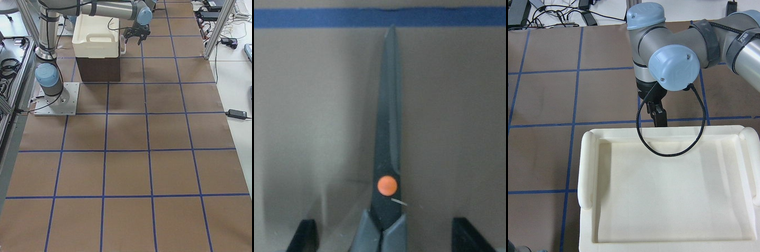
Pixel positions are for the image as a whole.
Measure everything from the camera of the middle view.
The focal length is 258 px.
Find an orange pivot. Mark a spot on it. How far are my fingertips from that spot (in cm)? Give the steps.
Where the fingertips would meet: pixel (381, 227), depth: about 16.0 cm
Orange pivot: pixel (387, 185), depth: about 13.5 cm
Ahead = object depth - fingertip depth = 13.5 - 16.0 = -2.5 cm
Right of the fingertips: about 0.1 cm
Down from the fingertips: about -3.1 cm
Straight-line distance = sqrt(ahead^2 + right^2 + down^2) = sqrt((-2.5)^2 + 0.1^2 + (-3.1)^2) = 4.0 cm
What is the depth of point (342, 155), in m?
0.142
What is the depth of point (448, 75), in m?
0.137
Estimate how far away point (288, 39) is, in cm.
13.7
